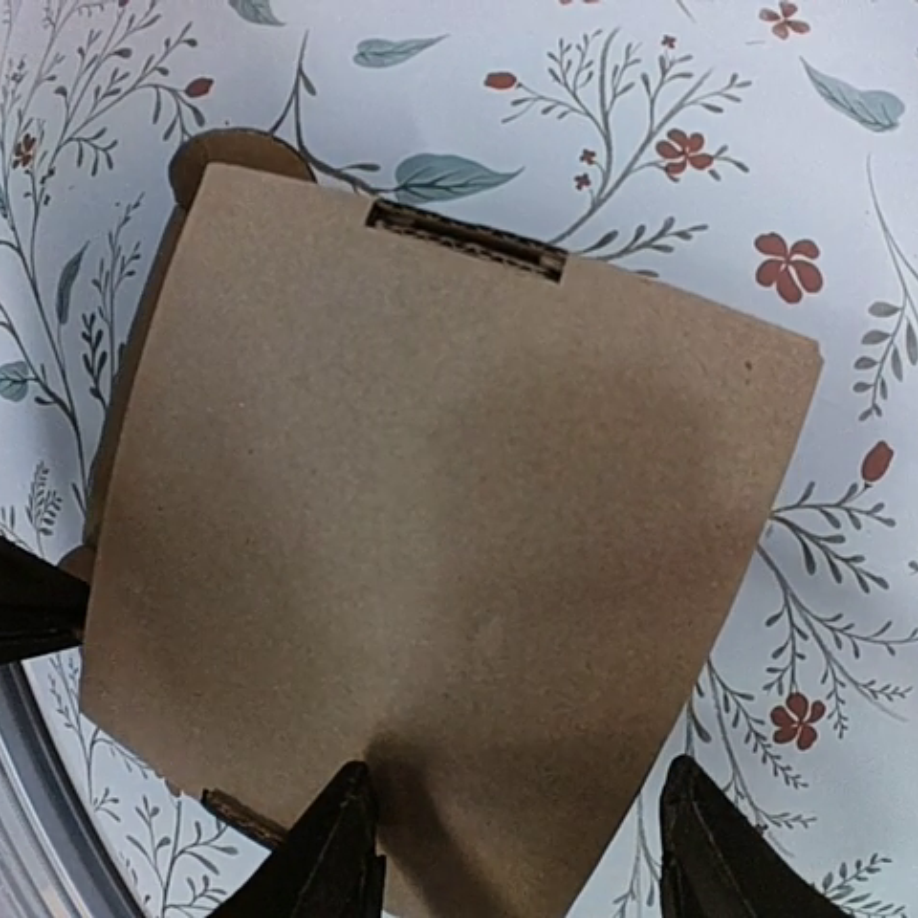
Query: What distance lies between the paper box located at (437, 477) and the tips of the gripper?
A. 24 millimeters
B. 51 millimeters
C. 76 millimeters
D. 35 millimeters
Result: B. 51 millimeters
